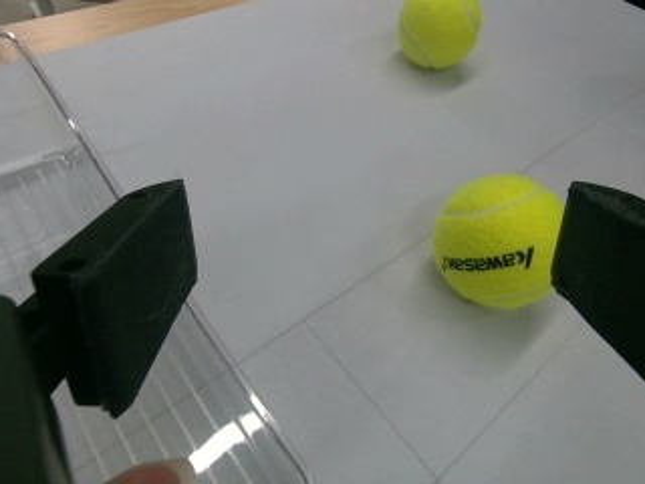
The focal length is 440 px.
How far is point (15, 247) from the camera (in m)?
0.23
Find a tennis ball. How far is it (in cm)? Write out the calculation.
Pixel: (496, 230)
Edges: (484, 305), (506, 176)
Size in pixels = √((506 - 484)² + (305 - 176)²) = 131 px
True size ≈ 6.2 cm
Distance from the camera = focal length · true size / size in pixels = 440 · 6.2 / 131 = 20.8 cm
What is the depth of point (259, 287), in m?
0.22
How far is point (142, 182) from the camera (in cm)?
25.9
